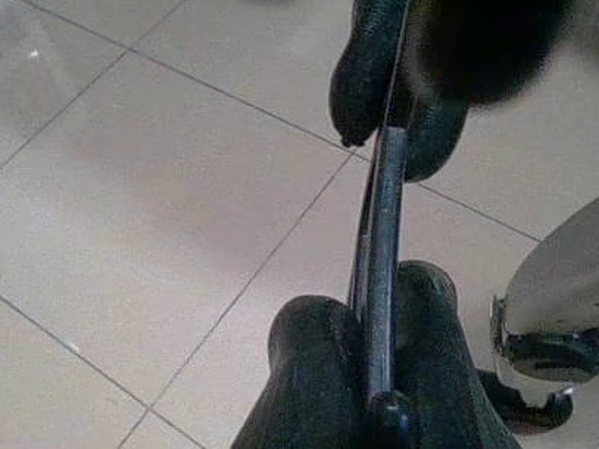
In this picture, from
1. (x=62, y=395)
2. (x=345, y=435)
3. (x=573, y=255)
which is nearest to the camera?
(x=345, y=435)

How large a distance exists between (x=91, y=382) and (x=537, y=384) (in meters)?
0.63

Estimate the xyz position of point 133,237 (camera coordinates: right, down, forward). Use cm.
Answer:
(-28.2, 2.5, 101.9)

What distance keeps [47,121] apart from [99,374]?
1.767ft

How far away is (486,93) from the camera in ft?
0.38

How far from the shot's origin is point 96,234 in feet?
3.37

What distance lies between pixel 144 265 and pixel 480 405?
0.96m

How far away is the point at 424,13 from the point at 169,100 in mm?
1120

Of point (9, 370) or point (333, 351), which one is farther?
point (9, 370)

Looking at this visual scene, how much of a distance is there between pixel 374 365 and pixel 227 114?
1109 millimetres

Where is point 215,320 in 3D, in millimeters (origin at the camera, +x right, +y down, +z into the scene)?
(-131, 151, 927)

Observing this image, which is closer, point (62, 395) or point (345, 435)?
point (345, 435)

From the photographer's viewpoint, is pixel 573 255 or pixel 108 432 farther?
pixel 108 432

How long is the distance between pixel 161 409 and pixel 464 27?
33.38 inches

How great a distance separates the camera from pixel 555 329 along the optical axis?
597 mm

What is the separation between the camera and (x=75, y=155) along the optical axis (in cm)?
112.2

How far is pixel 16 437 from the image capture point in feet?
2.80

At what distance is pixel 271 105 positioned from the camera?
115.5 cm

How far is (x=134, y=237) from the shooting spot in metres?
1.02

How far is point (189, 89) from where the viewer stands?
119.2cm

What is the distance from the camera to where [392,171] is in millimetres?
105

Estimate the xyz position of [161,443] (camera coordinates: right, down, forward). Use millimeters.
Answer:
(-199, 315, 836)

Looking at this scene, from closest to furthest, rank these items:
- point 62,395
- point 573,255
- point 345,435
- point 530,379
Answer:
point 345,435, point 573,255, point 530,379, point 62,395
